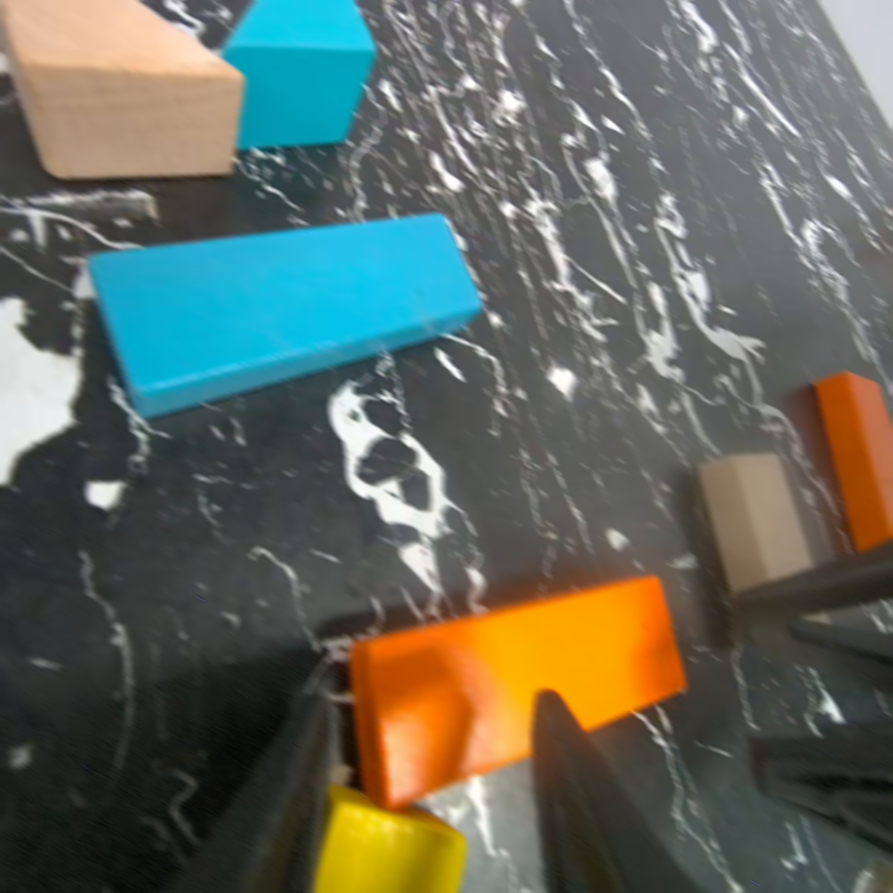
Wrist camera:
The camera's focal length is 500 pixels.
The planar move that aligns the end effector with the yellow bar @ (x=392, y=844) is 8 mm left and 17 mm down.
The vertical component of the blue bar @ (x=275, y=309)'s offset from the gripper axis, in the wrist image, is 61 mm up.
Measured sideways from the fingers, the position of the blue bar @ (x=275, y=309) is 36 mm left.
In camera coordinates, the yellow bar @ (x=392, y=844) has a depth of 92 mm.
